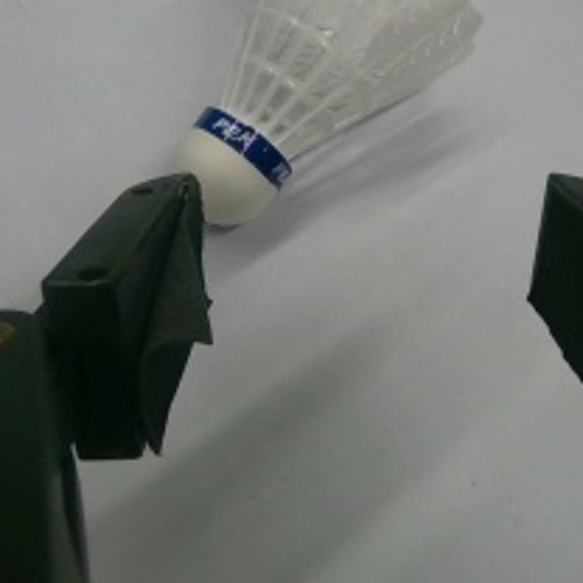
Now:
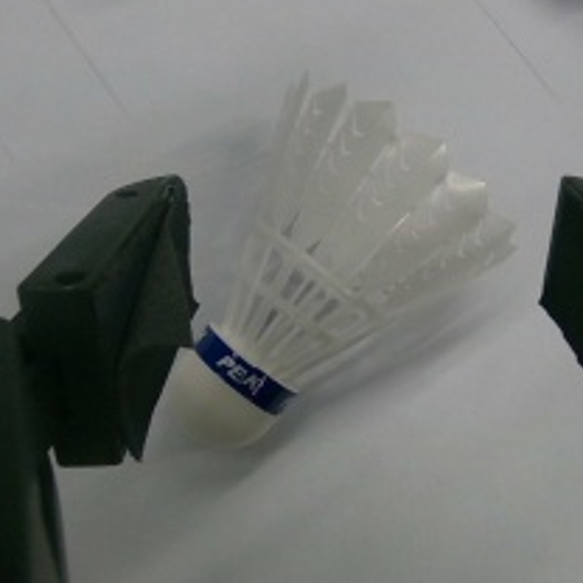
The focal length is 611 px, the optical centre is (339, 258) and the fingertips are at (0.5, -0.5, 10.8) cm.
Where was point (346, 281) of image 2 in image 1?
[348, 61]
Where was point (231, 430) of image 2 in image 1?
[236, 198]
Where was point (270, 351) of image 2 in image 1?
[269, 120]
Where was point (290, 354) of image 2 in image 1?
[287, 124]
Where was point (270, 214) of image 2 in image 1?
[274, 0]
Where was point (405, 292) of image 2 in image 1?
[395, 75]
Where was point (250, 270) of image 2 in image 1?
[254, 52]
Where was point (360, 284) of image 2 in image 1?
[359, 64]
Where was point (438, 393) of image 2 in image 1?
[433, 201]
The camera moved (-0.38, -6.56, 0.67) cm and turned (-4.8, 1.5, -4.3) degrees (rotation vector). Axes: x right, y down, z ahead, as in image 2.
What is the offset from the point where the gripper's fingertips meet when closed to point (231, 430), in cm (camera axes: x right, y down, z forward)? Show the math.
Same point in image 1: (236, 198)
Lens distortion: small
Corrected for the turn = (236, 198) rotated by (4.8, -1.5, 4.3) degrees = (225, 137)
Shift in y = 137 - 430 = -293 px
Pixels from centre = 137 - 258 = -121 px
Depth = (focal length * move down - pixels from centre * move ahead) / shift = (611 * (-6.56) - (-121) * 0.67) / (-293) = (-4008.16 - (-81.07)) / (-293) = -3927.09 / (-293) = 13.4 cm
Right of the camera = (x - centre x) * depth / focal length = (231 - 339) * 13.4 / 611 = -2.4 cm
Down from the camera = (y - centre y) * depth / focal length = (430 - 258) * 13.4 / 611 = 3.8 cm
Offset = (right, down, depth) - fingertips = (-2.4, 3.8, 13.4) - (0.5, -0.5, 10.8) = (-2.9, 4.3, 2.6) cm
Between the fingers? no
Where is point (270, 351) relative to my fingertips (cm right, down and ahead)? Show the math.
Same point in image 1: (269, 120)
Lens distortion: small
Corrected for the turn = (269, 120) rotated by (4.8, -1.5, 4.3) degrees = (264, 59)
Shift in y = 59 - 351 = -292 px
Pixels from centre = 59 - 258 = -199 px
Depth = (focal length * move down - pixels from centre * move ahead) / shift = (611 * (-6.56) - (-199) * 0.67) / (-292) = (-4008.16 - (-133.33)) / (-292) = -3874.83 / (-292) = 13.3 cm
Right of the camera = (x - centre x) * depth / focal length = (270 - 339) * 13.3 / 611 = -1.5 cm
Down from the camera = (y - centre y) * depth / focal length = (351 - 258) * 13.3 / 611 = 2.0 cm
Offset = (right, down, depth) - fingertips = (-1.5, 2.0, 13.3) - (0.5, -0.5, 10.8) = (-2.0, 2.5, 2.5) cm
Between the fingers? no
